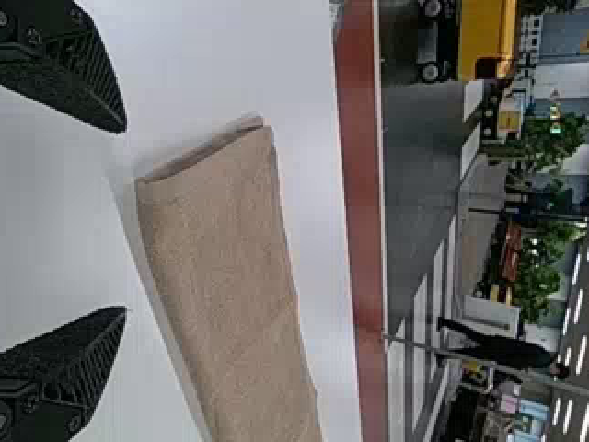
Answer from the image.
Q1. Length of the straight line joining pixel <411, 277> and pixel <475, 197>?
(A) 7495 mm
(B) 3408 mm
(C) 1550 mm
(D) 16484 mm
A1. B

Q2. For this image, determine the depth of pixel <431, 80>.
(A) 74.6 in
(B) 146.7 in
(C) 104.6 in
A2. B

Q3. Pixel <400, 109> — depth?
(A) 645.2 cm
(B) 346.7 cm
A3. B

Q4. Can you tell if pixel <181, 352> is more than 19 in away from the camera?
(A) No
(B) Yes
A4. A

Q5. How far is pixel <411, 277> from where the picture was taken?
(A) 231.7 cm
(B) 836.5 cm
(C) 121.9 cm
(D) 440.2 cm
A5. D

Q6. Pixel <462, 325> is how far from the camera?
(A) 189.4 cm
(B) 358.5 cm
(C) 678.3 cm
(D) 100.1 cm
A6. C

